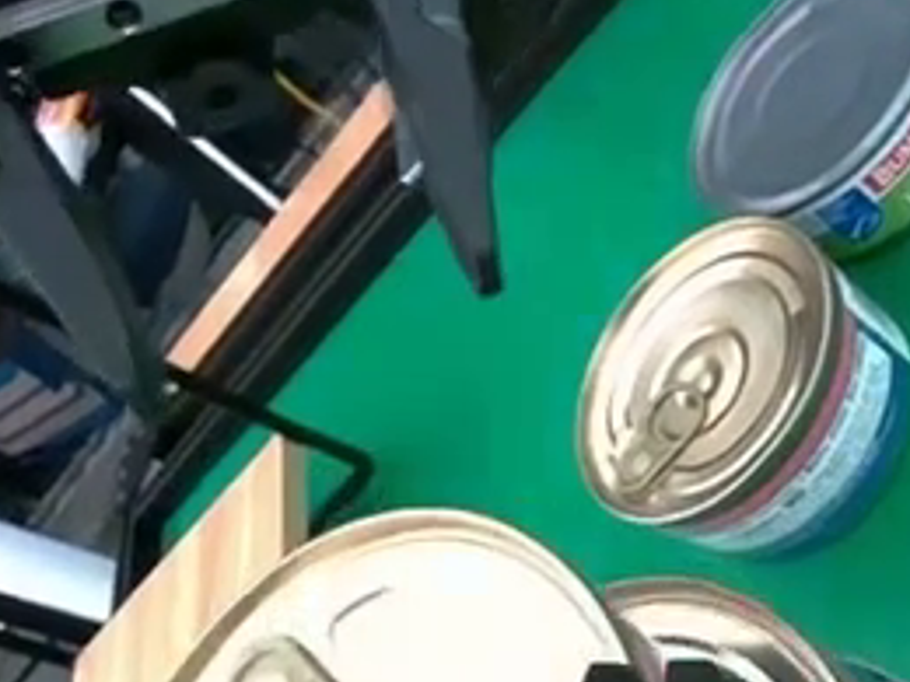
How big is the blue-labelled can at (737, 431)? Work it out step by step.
True size ~ 8.0 cm
Edge pixels: (700, 543), (803, 234)
Size in pixels = sqrt((803 - 700)**2 + (543 - 234)**2) = 326 px
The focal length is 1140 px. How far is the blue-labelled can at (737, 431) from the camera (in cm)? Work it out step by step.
Depth = focal length * true size / size in pixels = 1140 * 8.0 / 326 = 28.0 cm
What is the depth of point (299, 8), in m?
0.207
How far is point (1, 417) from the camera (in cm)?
320.6
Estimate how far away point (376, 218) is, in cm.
56.4
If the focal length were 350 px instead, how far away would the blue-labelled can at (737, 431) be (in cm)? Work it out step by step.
Depth = focal length * true size / size in pixels = 350 * 8.0 / 326 = 8.6 cm
